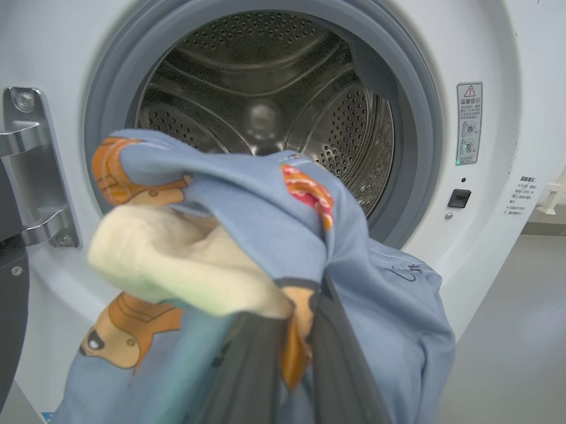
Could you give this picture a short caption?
Laundry day at the washer
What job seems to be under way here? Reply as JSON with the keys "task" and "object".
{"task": "loading or unloading a washing machine", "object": "blue printed fabric"}
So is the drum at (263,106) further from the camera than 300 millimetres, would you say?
Yep
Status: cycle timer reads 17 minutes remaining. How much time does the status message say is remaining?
The status message says 17 minutes are remaining.
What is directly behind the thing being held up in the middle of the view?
An open front-loading washing machine
